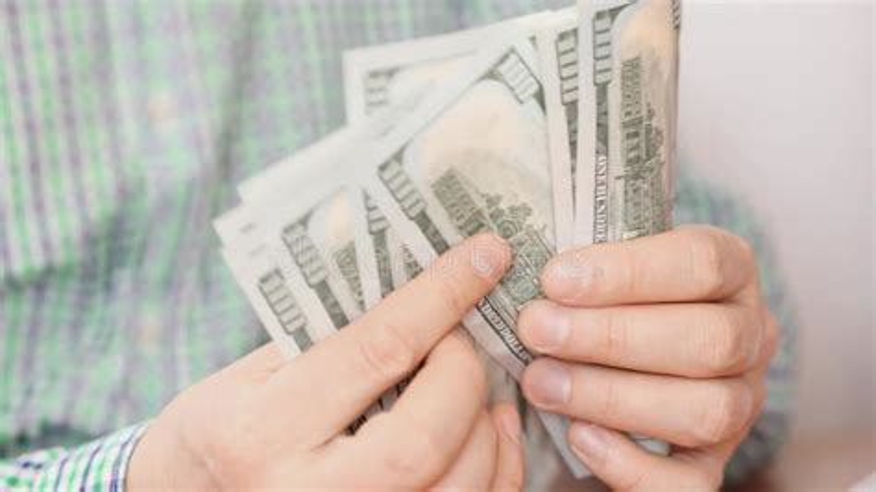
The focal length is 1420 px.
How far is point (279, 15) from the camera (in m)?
0.511
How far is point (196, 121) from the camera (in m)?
0.502
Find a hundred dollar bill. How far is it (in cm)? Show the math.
Pixel: (479, 189)
Endpoints: (461, 74), (575, 474)
Size in pixels = √((575 - 461)² + (474 - 74)²) = 416 px
Physical size ≈ 12.3 cm
Depth = focal length × physical size / size in pixels = 1420 × 12.3 / 416 = 42.0 cm
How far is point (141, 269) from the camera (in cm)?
50.9
